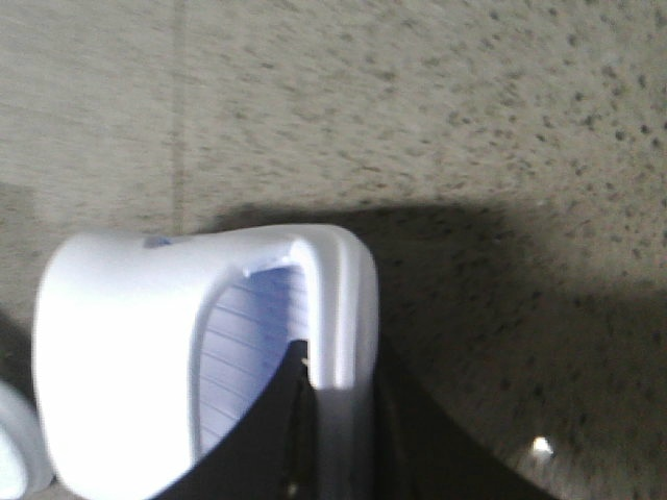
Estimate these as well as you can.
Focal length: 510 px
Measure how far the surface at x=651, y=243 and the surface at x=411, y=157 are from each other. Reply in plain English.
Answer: Measured point to point, the surface at x=651, y=243 and the surface at x=411, y=157 are 7.5cm apart.
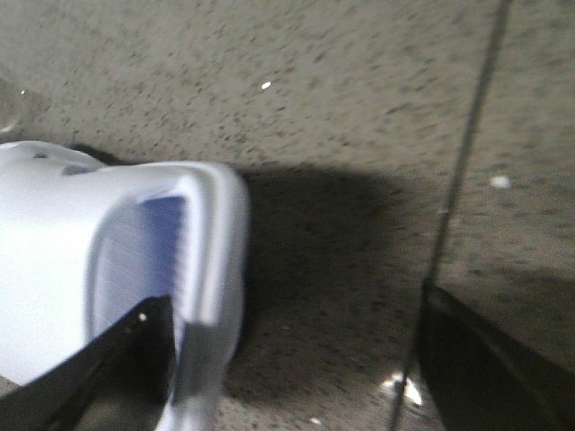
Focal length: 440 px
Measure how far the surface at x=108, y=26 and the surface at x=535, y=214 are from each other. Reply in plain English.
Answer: Measured point to point, the surface at x=108, y=26 and the surface at x=535, y=214 are 32.2cm apart.
